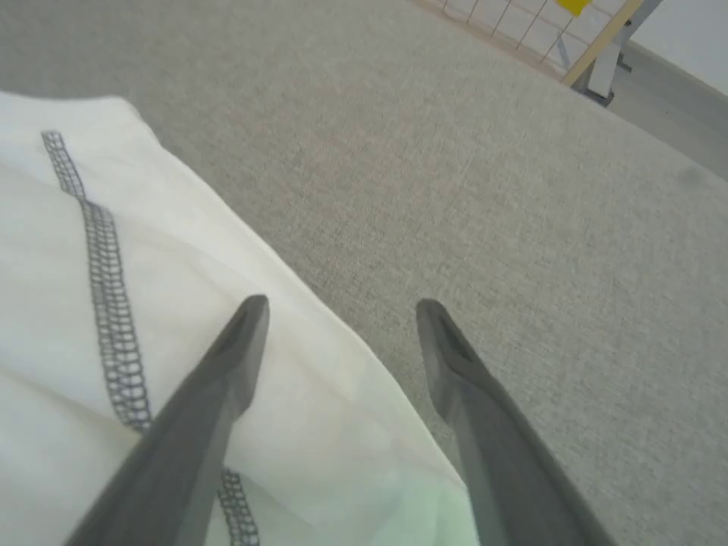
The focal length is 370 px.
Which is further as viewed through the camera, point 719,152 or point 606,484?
point 719,152

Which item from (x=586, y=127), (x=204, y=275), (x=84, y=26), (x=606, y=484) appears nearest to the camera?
(x=204, y=275)

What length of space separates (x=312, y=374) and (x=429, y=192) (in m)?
0.10

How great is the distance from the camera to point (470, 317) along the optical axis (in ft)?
0.50

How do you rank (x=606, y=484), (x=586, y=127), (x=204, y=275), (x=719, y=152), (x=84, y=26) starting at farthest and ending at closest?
(x=719, y=152), (x=586, y=127), (x=84, y=26), (x=606, y=484), (x=204, y=275)

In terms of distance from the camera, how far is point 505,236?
0.557ft

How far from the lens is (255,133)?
0.16 meters

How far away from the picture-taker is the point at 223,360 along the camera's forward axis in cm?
8.0

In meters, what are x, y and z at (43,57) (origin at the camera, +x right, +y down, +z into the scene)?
(-0.144, -0.097, 0.150)

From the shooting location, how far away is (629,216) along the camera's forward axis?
7.63 inches

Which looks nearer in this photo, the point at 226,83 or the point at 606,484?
the point at 606,484

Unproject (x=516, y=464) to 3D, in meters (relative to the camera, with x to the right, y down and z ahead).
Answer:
(0.026, 0.032, 0.066)

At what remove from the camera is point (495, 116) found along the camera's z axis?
0.656 ft

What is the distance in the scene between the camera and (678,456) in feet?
0.50

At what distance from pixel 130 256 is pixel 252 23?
144 mm

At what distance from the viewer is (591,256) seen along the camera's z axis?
177mm

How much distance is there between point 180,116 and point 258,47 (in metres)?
0.06

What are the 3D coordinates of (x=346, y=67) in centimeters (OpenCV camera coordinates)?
(-0.8, -10.4, 18.8)

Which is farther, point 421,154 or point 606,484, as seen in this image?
point 421,154

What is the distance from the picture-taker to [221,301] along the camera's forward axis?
0.385 ft

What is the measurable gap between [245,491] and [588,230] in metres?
0.18

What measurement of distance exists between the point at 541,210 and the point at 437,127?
62 millimetres

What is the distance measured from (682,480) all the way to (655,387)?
34 millimetres
